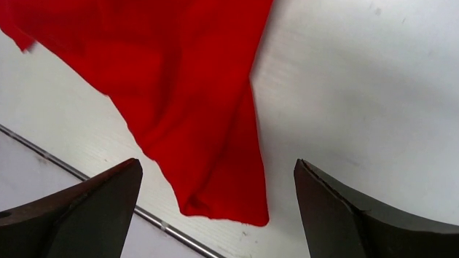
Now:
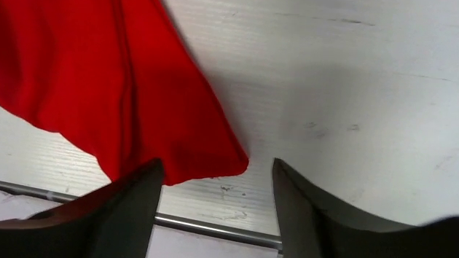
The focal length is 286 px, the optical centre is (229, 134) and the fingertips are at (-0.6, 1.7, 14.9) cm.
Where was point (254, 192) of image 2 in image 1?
[264, 242]
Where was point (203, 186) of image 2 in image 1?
[231, 227]
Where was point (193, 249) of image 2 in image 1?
out of view
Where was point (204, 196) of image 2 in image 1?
[228, 234]
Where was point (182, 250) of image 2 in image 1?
out of view
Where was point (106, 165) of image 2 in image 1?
[180, 200]
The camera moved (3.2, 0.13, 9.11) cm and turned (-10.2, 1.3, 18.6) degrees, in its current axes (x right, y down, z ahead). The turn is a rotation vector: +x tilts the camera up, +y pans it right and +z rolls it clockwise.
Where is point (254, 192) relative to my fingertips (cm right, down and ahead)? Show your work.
Match in image 1: (264, 242)
Lens distortion: small
Corrected for the turn = (264, 242) rotated by (10.2, -1.3, -18.6) degrees = (279, 173)
Disparity in x = 279 - 254 = 25 px
Pixels from centre = 279 - 229 = 50 px
Depth = (focal length · move right - pixels from centre · move ahead) / disparity = (286 · 3.2 - 50 · 9.11) / 25 = (915.2 - 455.5) / 25 = 459.7 / 25 = 18.4 cm
Right of the camera = (x - centre x) · depth / focal length = (254 - 229) · 18.4 / 286 = 1.6 cm
Down from the camera = (y - centre y) · depth / focal length = (192 - 134) · 18.4 / 286 = 3.7 cm
From the fingertips = (right, down, depth) - fingertips = (1.6, 3.7, 18.4) - (-0.6, 1.7, 14.9) = (2.2, 2.0, 3.5) cm
Is that point where the fingertips would close? no
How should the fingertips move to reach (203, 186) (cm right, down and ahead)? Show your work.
Match in image 1: (231, 227)
Lens distortion: small
Corrected for the turn = (231, 227) rotated by (10.2, -1.3, -18.6) degrees = (245, 170)
Disparity in x = 245 - 203 = 42 px
Pixels from centre = 245 - 229 = 16 px
Depth = (focal length · move right - pixels from centre · move ahead) / disparity = (286 · 3.2 - 16 · 9.11) / 42 = (915.2 - 145.76) / 42 = 769.44 / 42 = 18.3 cm
Right of the camera = (x - centre x) · depth / focal length = (203 - 229) · 18.3 / 286 = -1.7 cm
Down from the camera = (y - centre y) · depth / focal length = (186 - 134) · 18.3 / 286 = 3.3 cm
From the fingertips = (right, down, depth) - fingertips = (-1.7, 3.3, 18.3) - (-0.6, 1.7, 14.9) = (-1.1, 1.6, 3.4) cm
Is that point where the fingertips would close? no
